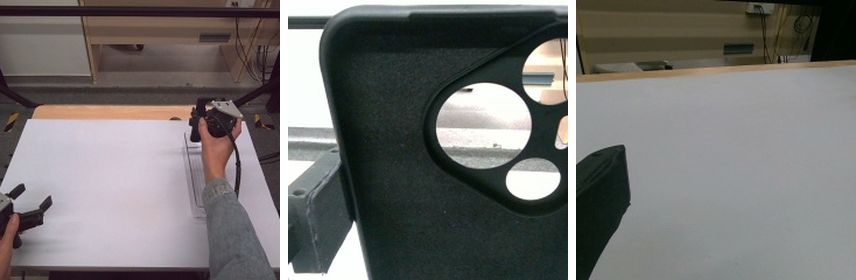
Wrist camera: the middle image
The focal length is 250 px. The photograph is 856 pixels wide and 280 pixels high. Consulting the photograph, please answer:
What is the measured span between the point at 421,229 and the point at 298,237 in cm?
3.5

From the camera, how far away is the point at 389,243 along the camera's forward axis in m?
0.09

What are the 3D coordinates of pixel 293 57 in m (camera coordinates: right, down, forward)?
(-0.672, -0.412, 1.300)

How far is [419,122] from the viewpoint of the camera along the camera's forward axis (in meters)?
0.07

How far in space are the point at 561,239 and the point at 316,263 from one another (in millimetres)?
74

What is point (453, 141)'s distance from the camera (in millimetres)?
1495

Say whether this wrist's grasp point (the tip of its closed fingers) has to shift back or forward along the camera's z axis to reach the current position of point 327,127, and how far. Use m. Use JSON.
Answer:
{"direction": "forward", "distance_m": 1.417}

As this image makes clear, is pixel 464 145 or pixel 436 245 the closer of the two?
pixel 436 245

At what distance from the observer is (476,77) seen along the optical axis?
0.06m

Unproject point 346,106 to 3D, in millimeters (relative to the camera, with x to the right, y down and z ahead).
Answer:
(-21, -9, 68)

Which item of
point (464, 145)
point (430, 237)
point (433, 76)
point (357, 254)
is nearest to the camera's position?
point (433, 76)

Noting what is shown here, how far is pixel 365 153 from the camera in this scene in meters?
0.07

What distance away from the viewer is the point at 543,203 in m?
0.08

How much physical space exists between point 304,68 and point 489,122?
1113 mm

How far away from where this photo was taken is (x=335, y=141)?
1.55 m

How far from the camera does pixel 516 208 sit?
0.08 m

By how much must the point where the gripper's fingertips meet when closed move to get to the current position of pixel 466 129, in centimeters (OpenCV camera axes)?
(22.9, -7.9, 149.6)

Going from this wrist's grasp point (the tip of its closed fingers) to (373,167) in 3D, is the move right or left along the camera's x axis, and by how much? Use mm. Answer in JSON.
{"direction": "left", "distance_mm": 31}

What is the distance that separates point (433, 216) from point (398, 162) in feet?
0.07

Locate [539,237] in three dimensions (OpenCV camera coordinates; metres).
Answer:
(0.036, 0.032, 0.080)

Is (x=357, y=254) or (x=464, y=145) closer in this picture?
(x=357, y=254)

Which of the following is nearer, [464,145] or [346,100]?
[346,100]

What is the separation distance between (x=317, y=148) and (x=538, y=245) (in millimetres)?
1617

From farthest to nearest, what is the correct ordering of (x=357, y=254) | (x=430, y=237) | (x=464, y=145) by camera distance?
(x=464, y=145)
(x=357, y=254)
(x=430, y=237)

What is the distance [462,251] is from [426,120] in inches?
1.92

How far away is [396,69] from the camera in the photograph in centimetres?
6.2

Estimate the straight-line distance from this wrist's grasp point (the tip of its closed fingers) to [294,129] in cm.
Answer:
165.9
